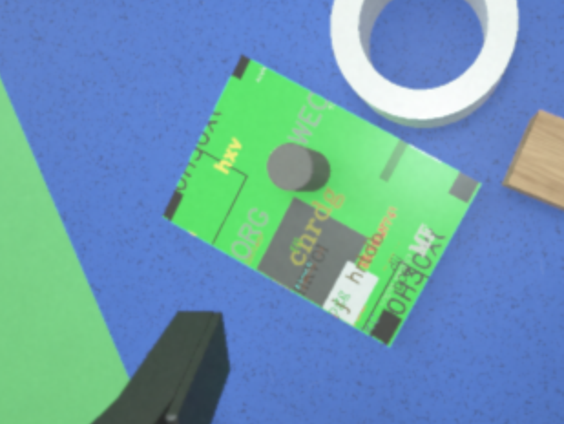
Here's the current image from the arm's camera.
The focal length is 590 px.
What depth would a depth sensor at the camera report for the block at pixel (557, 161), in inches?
12.6 in.
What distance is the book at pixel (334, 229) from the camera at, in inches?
15.5 in.
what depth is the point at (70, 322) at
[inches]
56.0 in.
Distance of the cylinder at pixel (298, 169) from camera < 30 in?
Yes.
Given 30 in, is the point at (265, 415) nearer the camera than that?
Yes.
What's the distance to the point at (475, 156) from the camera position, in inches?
14.9 in.
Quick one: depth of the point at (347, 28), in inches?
13.9 in.
